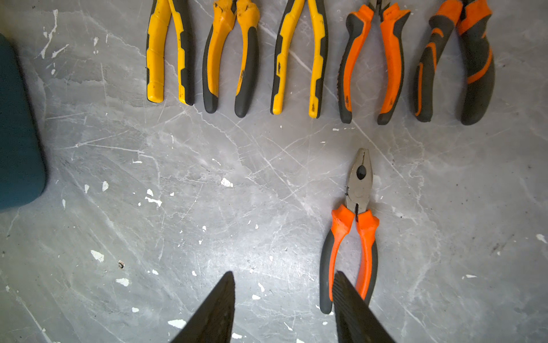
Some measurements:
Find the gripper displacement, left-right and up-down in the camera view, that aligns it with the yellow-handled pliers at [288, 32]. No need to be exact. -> 6 mm to the right, 117 mm up
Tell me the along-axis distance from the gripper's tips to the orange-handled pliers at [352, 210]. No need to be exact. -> roughly 90 mm
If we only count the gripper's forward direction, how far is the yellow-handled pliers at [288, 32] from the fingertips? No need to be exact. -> roughly 161 mm
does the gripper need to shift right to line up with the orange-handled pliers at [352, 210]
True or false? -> true
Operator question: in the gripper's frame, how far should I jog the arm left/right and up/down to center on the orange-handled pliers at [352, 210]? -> 70 mm to the right, 26 mm down
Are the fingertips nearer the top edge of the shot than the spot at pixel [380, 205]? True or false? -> false
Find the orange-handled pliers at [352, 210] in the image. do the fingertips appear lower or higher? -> lower
